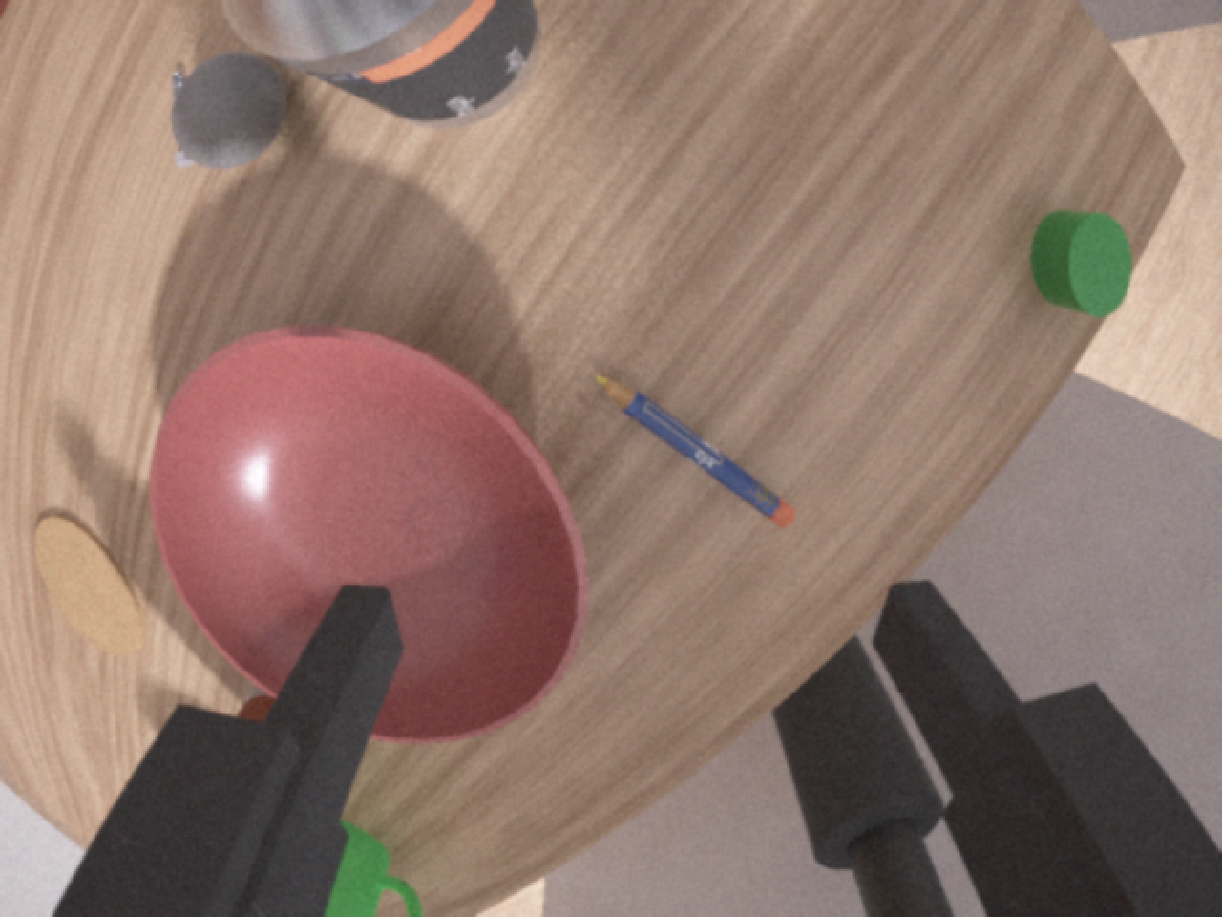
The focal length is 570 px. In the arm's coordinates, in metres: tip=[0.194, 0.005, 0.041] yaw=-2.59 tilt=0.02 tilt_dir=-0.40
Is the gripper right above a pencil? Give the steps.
Pencil: pixel (699, 453)
Spot straight below the gripper: (629, 455)
Offset right in the image ≈ 0.023 m
Offset up in the image ≈ 0.005 m
Image right, in the arm's axes = (cos(yaw), sin(yaw)) = (cos(-2.59), sin(-2.59)) = (-0.852, -0.524)
Image up, in the arm's axes = (-sin(yaw), cos(yaw)) = (0.524, -0.852)
Move = offset right × image right + offset up × image up = 0.023 × (-0.852, -0.524) + 0.005 × (0.524, -0.852) = (-0.017, -0.016) m
Goal = tip + move = (0.194, 0.005) + (-0.017, -0.016) = (0.177, -0.011) m
Length of the move = √((-0.017)² + (-0.016)²) = 0.023 m
Lined up (within 0.02 m)? 0.023 ≥ 0.02, so no
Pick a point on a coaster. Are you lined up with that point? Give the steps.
Coaster: pixel (88, 585)
Spot straight below the gripper: (629, 455)
Offset right in the image ≈ -0.300 m
Offset up in the image ≈ -0.081 m
Image right, in the arm's axes = (cos(yaw), sin(yaw)) = (cos(-2.59), sin(-2.59)) = (-0.852, -0.524)
Image up, in the arm's axes = (-sin(yaw), cos(yaw)) = (0.524, -0.852)
Move = offset right × image right + offset up × image up = -0.300 × (-0.852, -0.524) + (-0.081) × (0.524, -0.852) = (0.213, 0.226) m
Goal = tip + move = (0.194, 0.005) + (0.213, 0.226) = (0.407, 0.231) m
Length of the move = √(0.213² + 0.226²) = 0.311 m
Lined up (within 0.02 m)? 0.311 ≥ 0.02, so no
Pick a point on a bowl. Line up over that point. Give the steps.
Bowl: pixel (373, 505)
Spot straight below the gripper: (629, 455)
Offset right in the image ≈ -0.096 m
Offset up in the image ≈ -0.020 m
Image right, in the arm's axes = (cos(yaw), sin(yaw)) = (cos(-2.59), sin(-2.59)) = (-0.852, -0.524)
Image up, in the arm's axes = (-sin(yaw), cos(yaw)) = (0.524, -0.852)
Move = offset right × image right + offset up × image up = -0.096 × (-0.852, -0.524) + (-0.020) × (0.524, -0.852) = (0.071, 0.067) m
Goal = tip + move = (0.194, 0.005) + (0.071, 0.067) = (0.265, 0.072) m
Length of the move = √(0.071² + 0.067²) = 0.098 m
Lined up already (within 0.02 m)? 0.098 ≥ 0.02, so no
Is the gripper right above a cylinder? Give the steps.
Cylinder: pixel (1081, 262)
Spot straight below the gripper: (629, 455)
Offset right in the image ≈ 0.160 m
Offset up in the image ≈ 0.086 m
Image right, in the arm's axes = (cos(yaw), sin(yaw)) = (cos(-2.59), sin(-2.59)) = (-0.852, -0.524)
Image up, in the arm's axes = (-sin(yaw), cos(yaw)) = (0.524, -0.852)
Move = offset right × image right + offset up × image up = 0.160 × (-0.852, -0.524) + 0.086 × (0.524, -0.852) = (-0.091, -0.157) m
Goal = tip + move = (0.194, 0.005) + (-0.091, -0.157) = (0.103, -0.152) m
Length of the move = √((-0.091)² + (-0.157)²) = 0.181 m
Lined up (within 0.02 m)? 0.181 ≥ 0.02, so no
